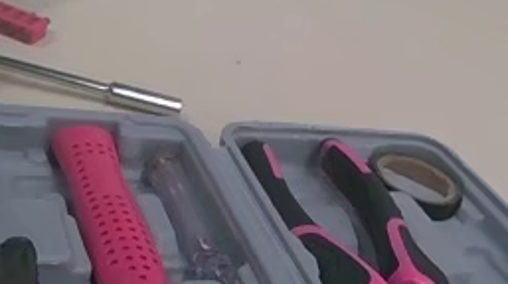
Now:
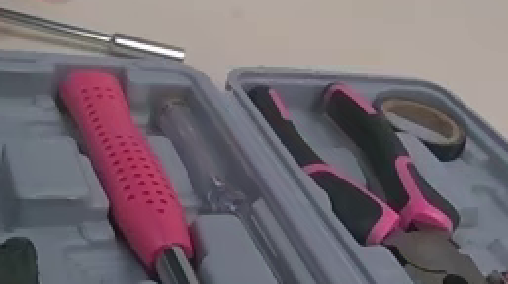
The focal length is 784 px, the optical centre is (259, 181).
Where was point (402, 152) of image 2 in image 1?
[394, 214]
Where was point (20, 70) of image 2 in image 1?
[12, 123]
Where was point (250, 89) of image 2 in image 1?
[243, 145]
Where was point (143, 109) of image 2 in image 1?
[135, 165]
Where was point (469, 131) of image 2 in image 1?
[465, 189]
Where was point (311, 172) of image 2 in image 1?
[300, 234]
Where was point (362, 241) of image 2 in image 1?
out of view
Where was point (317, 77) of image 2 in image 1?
[313, 132]
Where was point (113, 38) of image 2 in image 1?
[111, 87]
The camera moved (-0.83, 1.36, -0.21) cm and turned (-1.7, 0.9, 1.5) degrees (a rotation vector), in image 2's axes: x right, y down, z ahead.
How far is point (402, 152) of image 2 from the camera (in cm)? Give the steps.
In image 1: (394, 214)
Lens distortion: small
Without the rotation = (394, 214) rotated by (1.7, -0.9, -1.5) degrees = (382, 187)
Shift in y = 187 - 152 = 35 px
Pixels from centre = 187 - 181 = 6 px
Depth = (focal length * move down - pixels from centre * move ahead) / shift = (784 * 1.36 - 6 * (-0.21)) / 35 = (1066.24 - (-1.26)) / 35 = 1067.5 / 35 = 30.5 cm
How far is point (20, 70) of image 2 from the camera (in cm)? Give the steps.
In image 1: (12, 123)
Lens distortion: small
Without the rotation = (12, 123) rotated by (1.7, -0.9, -1.5) degrees = (-4, 106)
Shift in y = 106 - 70 = 36 px
Pixels from centre = 106 - 181 = -75 px
Depth = (focal length * move down - pixels from centre * move ahead) / shift = (784 * 1.36 - (-75) * (-0.21)) / 36 = (1066.24 - 15.75) / 36 = 1050.49 / 36 = 29.2 cm
